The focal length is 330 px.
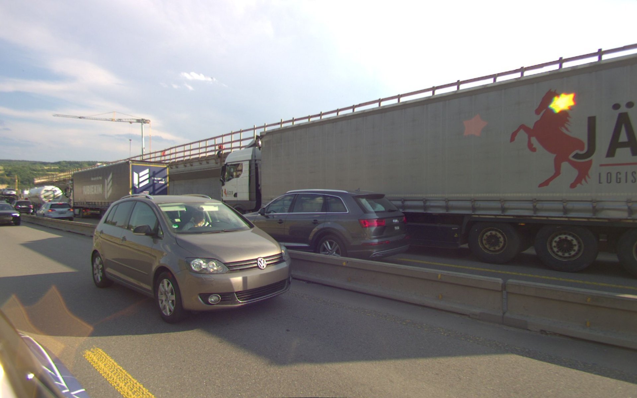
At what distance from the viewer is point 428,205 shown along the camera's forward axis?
328 inches

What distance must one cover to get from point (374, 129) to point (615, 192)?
5.32 meters

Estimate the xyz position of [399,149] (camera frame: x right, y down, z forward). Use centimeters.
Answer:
(231, -127, 885)

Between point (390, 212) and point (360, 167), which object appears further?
point (360, 167)

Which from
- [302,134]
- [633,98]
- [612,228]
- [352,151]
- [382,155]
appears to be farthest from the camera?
[302,134]

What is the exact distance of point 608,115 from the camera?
6051 mm

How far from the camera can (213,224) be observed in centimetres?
580

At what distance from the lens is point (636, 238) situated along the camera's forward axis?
23.5 ft

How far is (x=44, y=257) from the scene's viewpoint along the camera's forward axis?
889 cm

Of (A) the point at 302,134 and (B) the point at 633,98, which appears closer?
(B) the point at 633,98

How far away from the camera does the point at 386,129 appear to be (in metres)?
9.13

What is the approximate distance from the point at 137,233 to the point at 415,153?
6585mm

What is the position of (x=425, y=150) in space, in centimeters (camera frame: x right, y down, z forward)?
(282, -117, 831)

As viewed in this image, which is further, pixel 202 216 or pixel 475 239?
pixel 475 239

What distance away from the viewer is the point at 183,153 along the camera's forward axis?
29.7 metres

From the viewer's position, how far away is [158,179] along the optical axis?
883 inches

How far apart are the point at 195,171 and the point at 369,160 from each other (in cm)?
2253

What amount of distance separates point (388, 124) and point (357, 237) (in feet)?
13.2

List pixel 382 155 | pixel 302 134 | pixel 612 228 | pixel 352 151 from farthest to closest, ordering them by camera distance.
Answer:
pixel 302 134 > pixel 352 151 > pixel 382 155 > pixel 612 228

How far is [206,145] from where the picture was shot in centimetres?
2717

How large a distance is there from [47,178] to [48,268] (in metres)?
78.8

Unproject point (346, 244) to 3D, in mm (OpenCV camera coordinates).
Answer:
(646, 894, 6538)

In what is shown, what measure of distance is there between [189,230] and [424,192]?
5.72 m
